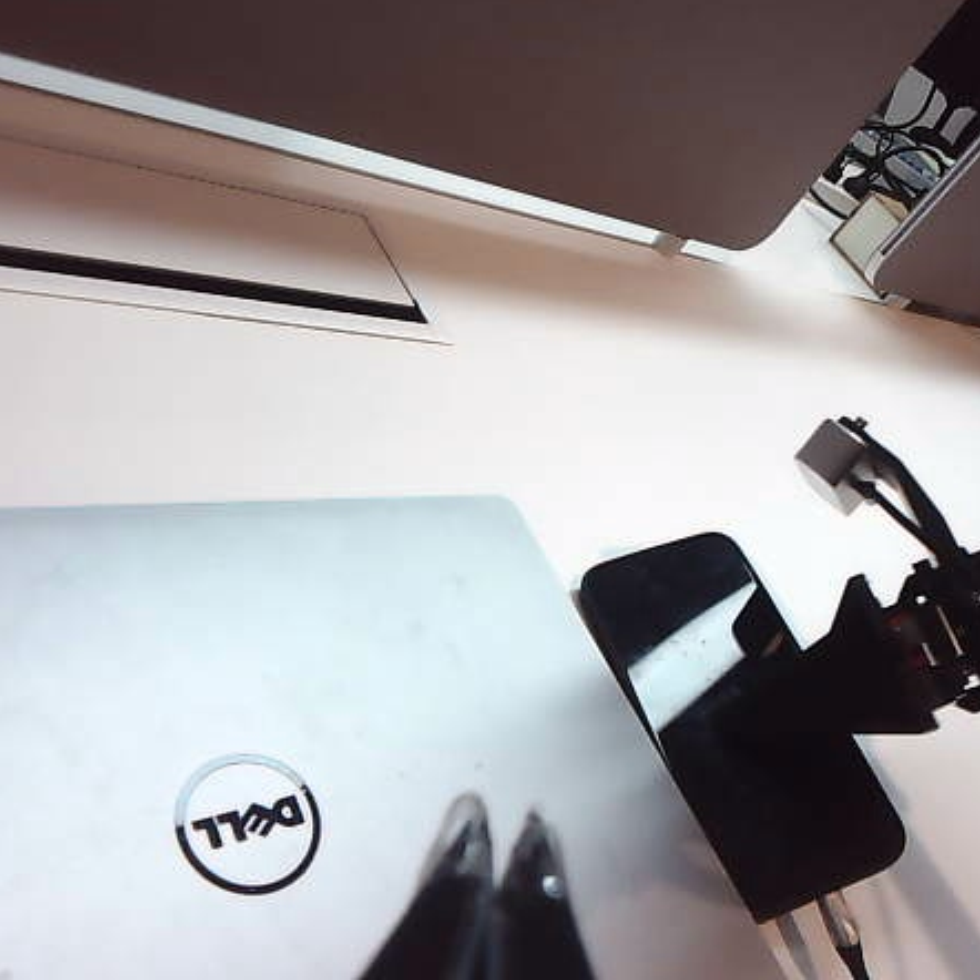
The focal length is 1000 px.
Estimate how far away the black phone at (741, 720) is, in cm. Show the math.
True span ≈ 16.9 cm
Edge pixels: (645, 550), (837, 887)
Apparent span = √((837 − 645)² + (887 − 550)²) = 388 px
Depth = focal length × true span / apparent span = 1000 × 16.9 / 388 = 43.6 cm
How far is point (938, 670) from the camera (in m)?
0.361
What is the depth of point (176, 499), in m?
0.368
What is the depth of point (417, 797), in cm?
31.2
